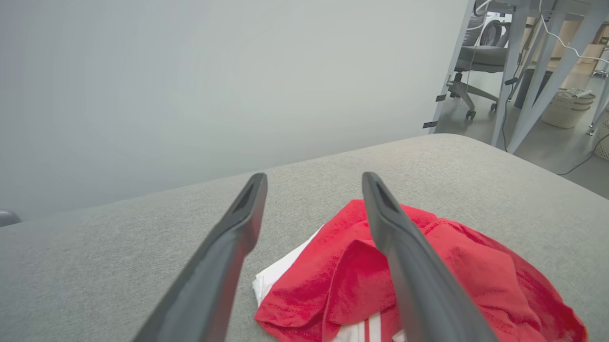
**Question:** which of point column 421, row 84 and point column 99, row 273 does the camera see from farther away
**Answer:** point column 421, row 84

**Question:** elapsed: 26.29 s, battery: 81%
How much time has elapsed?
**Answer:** The elapsed time is 26.29 s.

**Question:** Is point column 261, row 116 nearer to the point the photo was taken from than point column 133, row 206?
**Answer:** No.

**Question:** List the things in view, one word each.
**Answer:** Cloth, gripper, surface, wall, chair, cable

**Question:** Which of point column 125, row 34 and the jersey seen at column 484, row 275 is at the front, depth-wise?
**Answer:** jersey seen at column 484, row 275

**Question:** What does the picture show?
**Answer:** A gripper's two grey fingers reach toward a crumpled red cloth with white parts on a grey surface, with an office chair in the background.

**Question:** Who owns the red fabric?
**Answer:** Can't tell from the photo.

